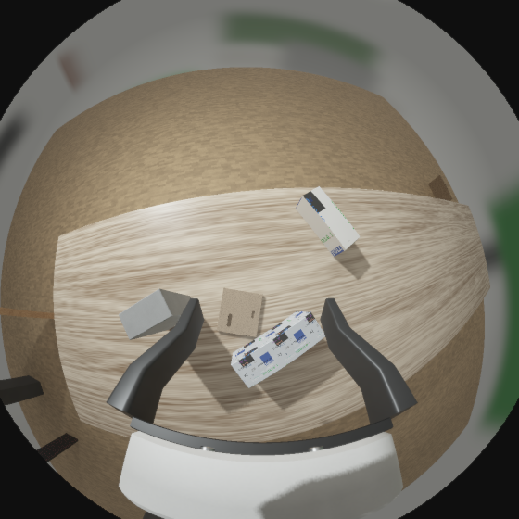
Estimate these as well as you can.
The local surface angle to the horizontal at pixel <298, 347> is 0°.
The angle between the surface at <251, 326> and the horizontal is 0°.
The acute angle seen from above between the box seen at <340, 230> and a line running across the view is 54°.
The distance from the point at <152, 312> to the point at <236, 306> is 158 mm.
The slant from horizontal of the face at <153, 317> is 0°.
